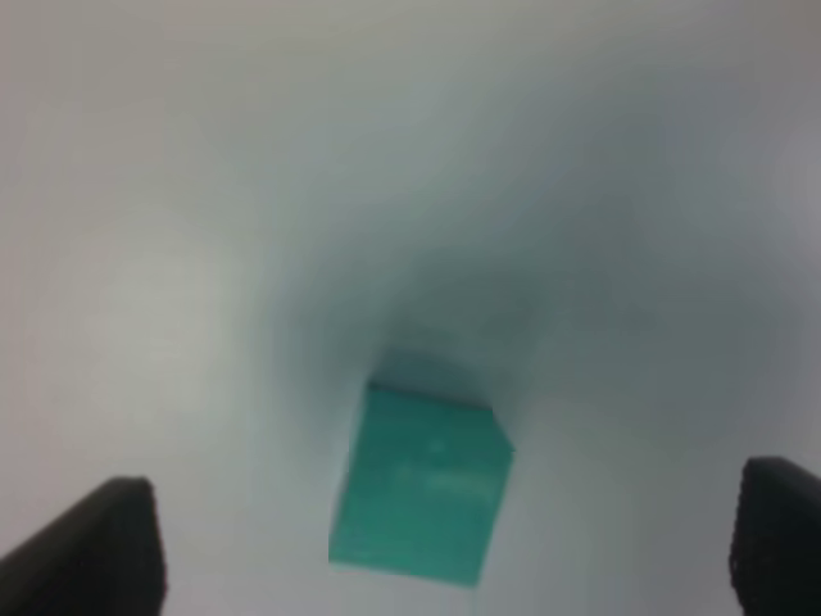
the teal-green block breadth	4.1 cm
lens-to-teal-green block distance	20.2 cm
